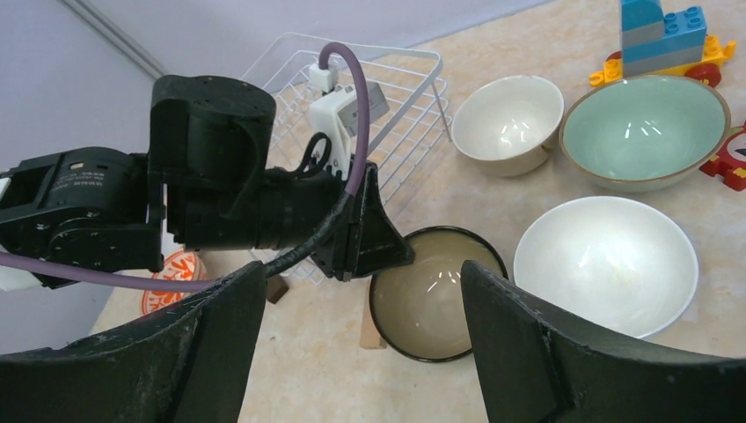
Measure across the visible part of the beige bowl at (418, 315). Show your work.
Actual size ≈ 12.4 cm
Opposite edges: (402, 354), (463, 229)
Size in pixels = √((463 − 402)² + (354 − 229)²) = 139 px
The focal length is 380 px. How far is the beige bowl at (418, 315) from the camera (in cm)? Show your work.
Depth = focal length × actual size / size in pixels = 380 × 12.4 / 139 = 33.9 cm
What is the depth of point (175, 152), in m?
0.213
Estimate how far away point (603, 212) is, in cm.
30.9
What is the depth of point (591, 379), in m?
0.062
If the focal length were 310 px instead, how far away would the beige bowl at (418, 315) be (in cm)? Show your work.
Depth = focal length × actual size / size in pixels = 310 × 12.4 / 139 = 27.7 cm
